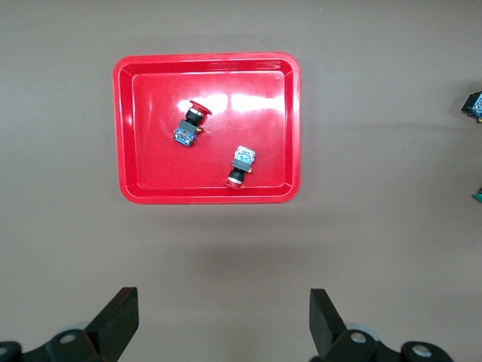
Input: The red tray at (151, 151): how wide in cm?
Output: Just about 33.1cm.
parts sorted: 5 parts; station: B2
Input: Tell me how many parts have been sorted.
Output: 5 parts
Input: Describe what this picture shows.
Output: Seen from above, a shallow red tray holding two small parts with black and blue-grey sections sits on a plain grey surface, with black gripper fingers at the bottom and two more items cut off at the right edge.
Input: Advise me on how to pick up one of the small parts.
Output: Grip it gently across the sides of its body and lift straight up, without squeezing hard or knocking the other part.
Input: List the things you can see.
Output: A tray, two small electrical-looking parts inside it, two partly visible items at the right edge, and two black gripper fingers.
